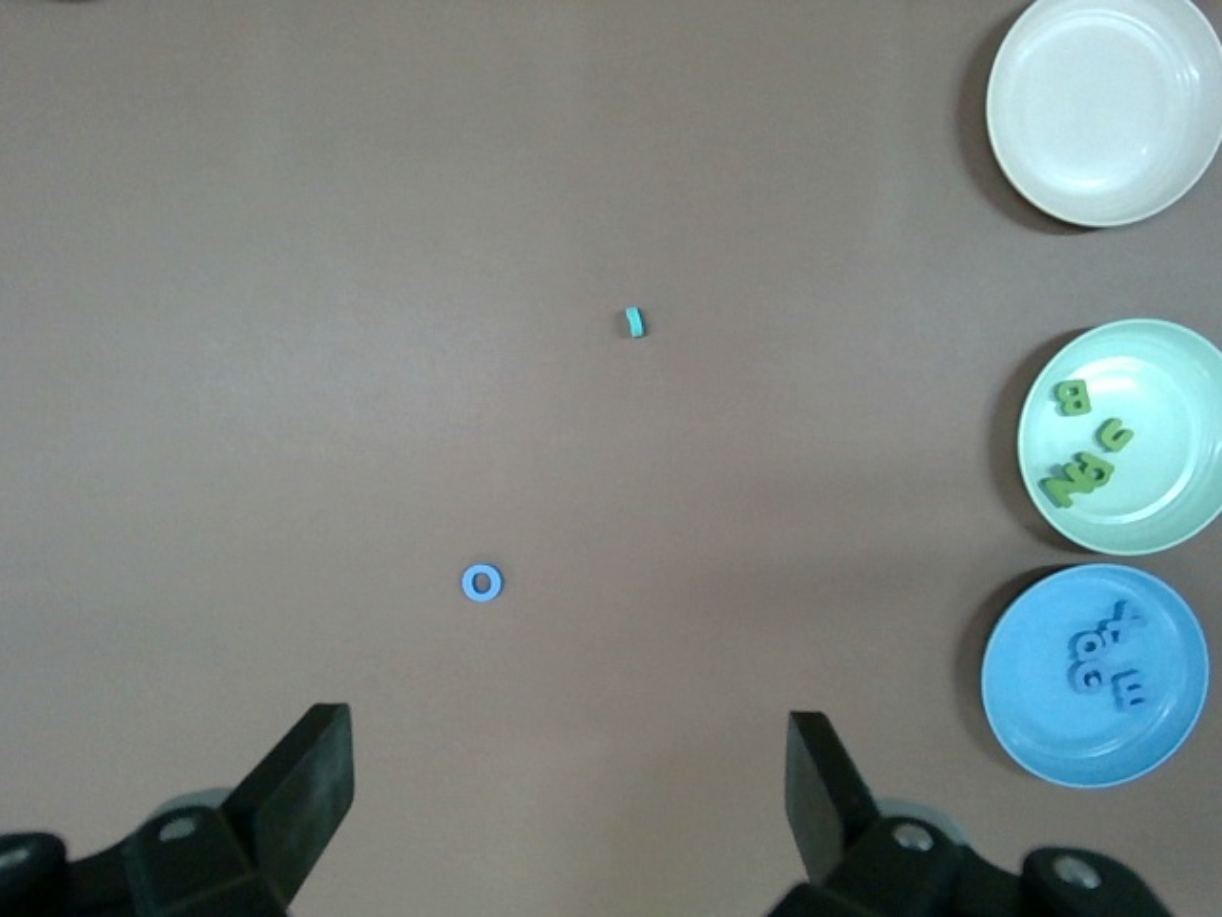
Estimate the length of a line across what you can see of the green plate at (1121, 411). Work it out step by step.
Real size ≈ 19.7 cm
Opposite edges: (1119, 321), (1119, 554)
Apparent size = 554 - 321 = 233 px
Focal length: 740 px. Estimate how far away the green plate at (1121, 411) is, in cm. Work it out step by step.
Distance from the camera = focal length × real size / apparent size = 740 × 19.7 / 233 = 62.6 cm
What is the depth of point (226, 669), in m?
0.646
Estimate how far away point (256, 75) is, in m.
0.610
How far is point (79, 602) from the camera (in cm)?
63.9
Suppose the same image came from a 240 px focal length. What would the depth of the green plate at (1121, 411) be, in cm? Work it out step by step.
Distance from the camera = focal length × real size / apparent size = 240 × 19.7 / 233 = 20.3 cm
